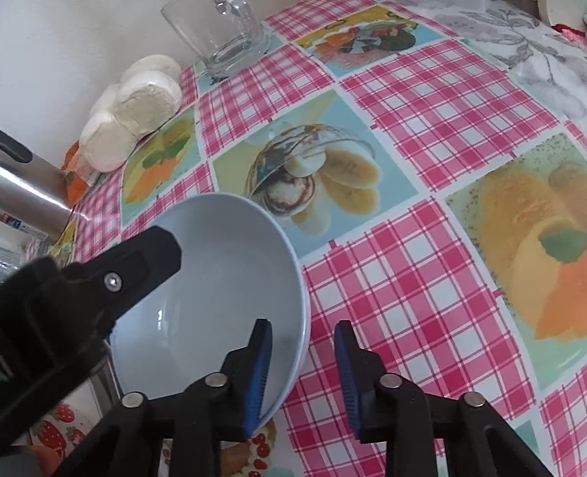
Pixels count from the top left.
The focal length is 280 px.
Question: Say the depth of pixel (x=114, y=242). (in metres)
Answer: approximately 0.250 metres

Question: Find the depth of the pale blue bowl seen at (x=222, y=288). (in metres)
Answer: approximately 0.140 metres

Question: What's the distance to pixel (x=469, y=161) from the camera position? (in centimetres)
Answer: approximately 13.4 centimetres

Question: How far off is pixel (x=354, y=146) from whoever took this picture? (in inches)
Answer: approximately 6.6 inches

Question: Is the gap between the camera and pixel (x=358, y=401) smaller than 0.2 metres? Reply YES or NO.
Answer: YES

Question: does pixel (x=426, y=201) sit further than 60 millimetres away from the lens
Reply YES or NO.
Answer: YES

